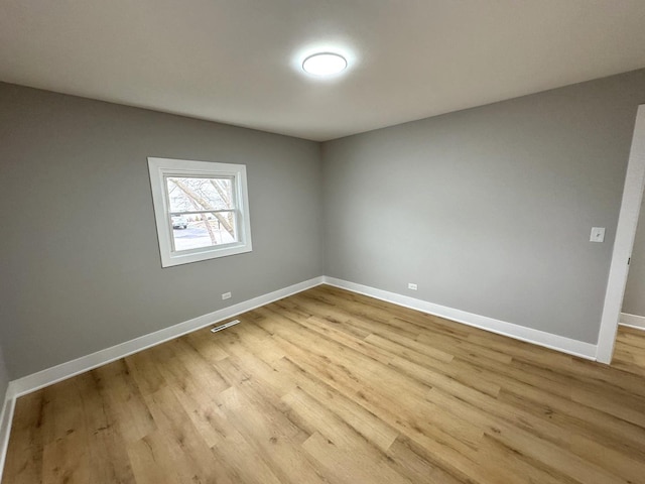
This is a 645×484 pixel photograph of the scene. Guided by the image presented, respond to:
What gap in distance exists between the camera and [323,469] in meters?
1.41

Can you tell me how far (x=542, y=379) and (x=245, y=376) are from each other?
2489mm

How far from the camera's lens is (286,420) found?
5.69ft

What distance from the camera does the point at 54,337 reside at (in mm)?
2158

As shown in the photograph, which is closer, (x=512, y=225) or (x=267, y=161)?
(x=512, y=225)

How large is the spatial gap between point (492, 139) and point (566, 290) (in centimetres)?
163

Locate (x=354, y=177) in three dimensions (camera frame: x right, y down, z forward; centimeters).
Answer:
(49, -98, 385)

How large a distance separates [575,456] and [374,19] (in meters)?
2.67

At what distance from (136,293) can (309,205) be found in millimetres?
2601

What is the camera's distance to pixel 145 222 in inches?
101

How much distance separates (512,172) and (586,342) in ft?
5.63

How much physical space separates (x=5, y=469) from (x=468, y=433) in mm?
2765

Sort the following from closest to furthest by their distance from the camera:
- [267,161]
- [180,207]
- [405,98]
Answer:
1. [405,98]
2. [180,207]
3. [267,161]

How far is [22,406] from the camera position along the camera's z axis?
190 cm

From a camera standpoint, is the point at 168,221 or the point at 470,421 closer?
the point at 470,421

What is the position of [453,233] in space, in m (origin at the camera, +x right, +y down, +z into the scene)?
(1.55, -0.10, 3.00)

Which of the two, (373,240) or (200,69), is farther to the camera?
(373,240)

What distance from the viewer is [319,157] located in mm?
4273

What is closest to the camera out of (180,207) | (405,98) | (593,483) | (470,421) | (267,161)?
(593,483)

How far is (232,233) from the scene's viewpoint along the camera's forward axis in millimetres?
3414

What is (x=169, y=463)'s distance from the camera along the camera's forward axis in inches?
57.7

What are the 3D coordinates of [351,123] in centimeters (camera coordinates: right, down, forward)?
(36, -148, 316)

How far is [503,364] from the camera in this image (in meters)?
2.28
